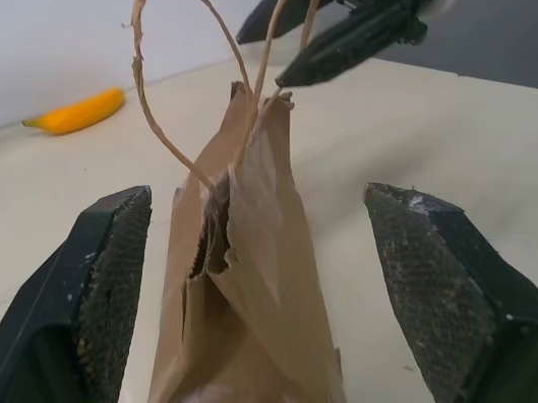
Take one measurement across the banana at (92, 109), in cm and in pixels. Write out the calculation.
Physical size ~ 13.3 cm
Edges: (42, 128), (123, 98)
Apparent size = sqrt((123 - 42)**2 + (128 - 98)**2) = 86 px
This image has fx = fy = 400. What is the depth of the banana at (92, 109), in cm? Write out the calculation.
Distance = focal length * physical size / apparent size = 400 * 13.3 / 86 = 61.9 cm
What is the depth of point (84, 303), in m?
0.062
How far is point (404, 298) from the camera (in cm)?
8.4
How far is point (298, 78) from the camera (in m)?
0.204
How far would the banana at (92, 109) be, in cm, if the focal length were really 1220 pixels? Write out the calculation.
Distance = focal length * physical size / apparent size = 1220 * 13.3 / 86 = 188.7 cm
